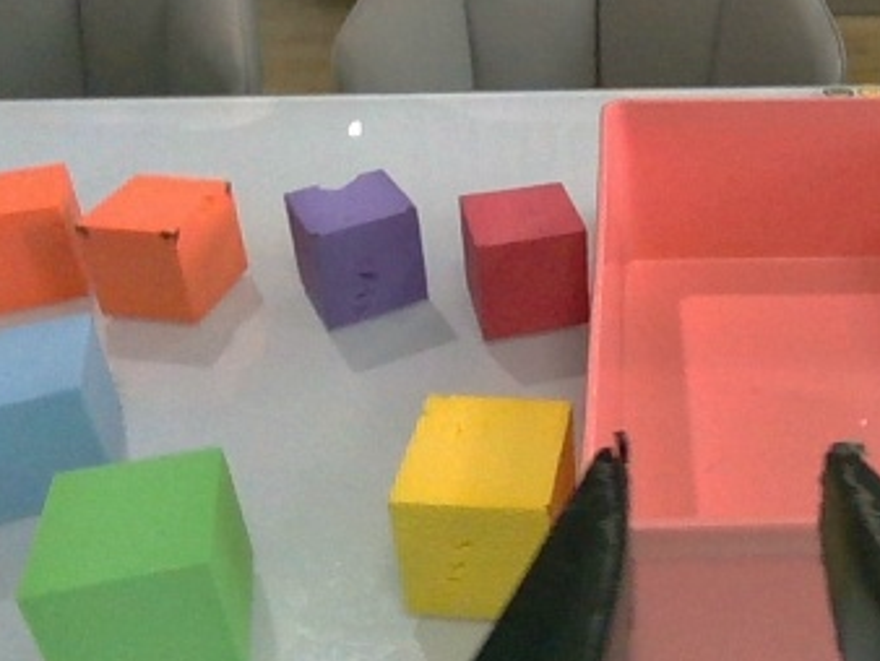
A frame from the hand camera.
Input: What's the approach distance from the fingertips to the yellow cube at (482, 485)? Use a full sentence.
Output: In the pointing direction, the distance still to close between the jaws and the yellow cube at (482, 485) is 0.208 m.
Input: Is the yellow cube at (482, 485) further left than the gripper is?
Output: Yes.
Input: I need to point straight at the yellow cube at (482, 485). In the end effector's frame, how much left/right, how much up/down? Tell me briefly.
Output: Move the gripper 0.051 m left and 0.201 m down.
